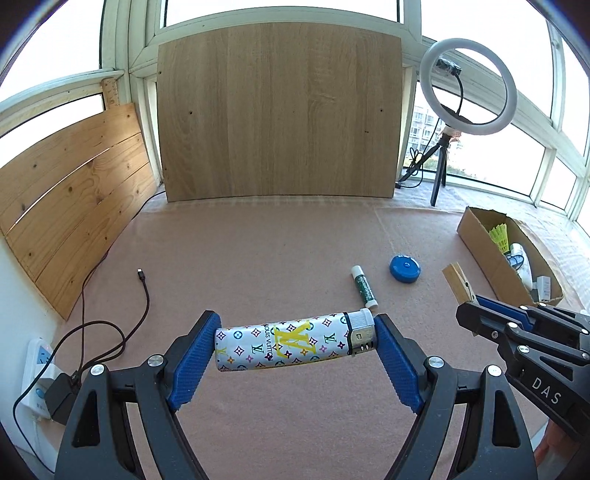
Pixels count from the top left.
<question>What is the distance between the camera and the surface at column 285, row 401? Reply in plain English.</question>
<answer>Looking through the camera, the surface at column 285, row 401 is about 19.2 cm away.</answer>
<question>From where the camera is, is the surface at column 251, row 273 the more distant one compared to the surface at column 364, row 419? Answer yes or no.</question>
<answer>yes</answer>
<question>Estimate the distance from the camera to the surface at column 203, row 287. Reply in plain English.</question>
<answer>The surface at column 203, row 287 appears at a camera distance of 29.9 cm.</answer>
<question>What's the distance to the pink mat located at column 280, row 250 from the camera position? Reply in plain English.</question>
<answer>The pink mat located at column 280, row 250 lies at roughly 35.9 cm from the camera.</answer>
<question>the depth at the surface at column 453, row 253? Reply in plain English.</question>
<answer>In camera coordinates, the surface at column 453, row 253 has a depth of 35.6 cm.</answer>
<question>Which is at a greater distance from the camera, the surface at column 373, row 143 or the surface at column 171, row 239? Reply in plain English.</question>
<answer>When the surface at column 373, row 143 and the surface at column 171, row 239 are compared by camera distance, the farther is the surface at column 373, row 143.</answer>
